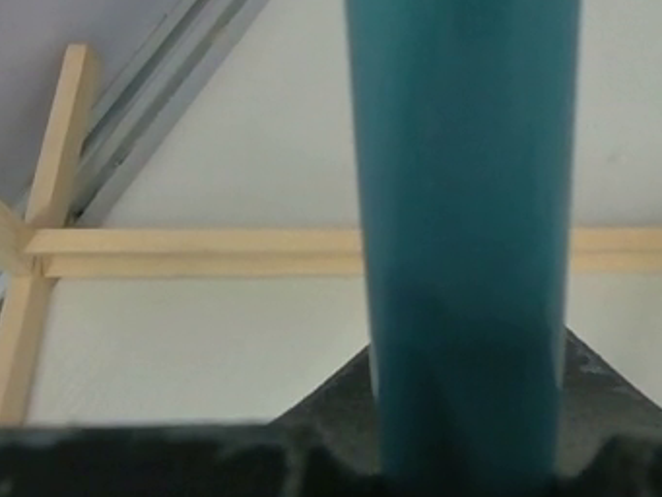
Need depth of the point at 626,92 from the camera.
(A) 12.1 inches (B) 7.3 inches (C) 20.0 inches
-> (C)
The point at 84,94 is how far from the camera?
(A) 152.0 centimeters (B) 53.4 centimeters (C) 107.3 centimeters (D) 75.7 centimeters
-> (B)
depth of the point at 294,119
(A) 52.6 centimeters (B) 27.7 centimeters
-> (A)
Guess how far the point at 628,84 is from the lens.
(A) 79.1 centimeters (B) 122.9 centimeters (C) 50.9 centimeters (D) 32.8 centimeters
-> (C)
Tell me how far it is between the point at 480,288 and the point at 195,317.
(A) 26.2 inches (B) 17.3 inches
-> (B)
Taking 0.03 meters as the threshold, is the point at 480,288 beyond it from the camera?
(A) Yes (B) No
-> (A)
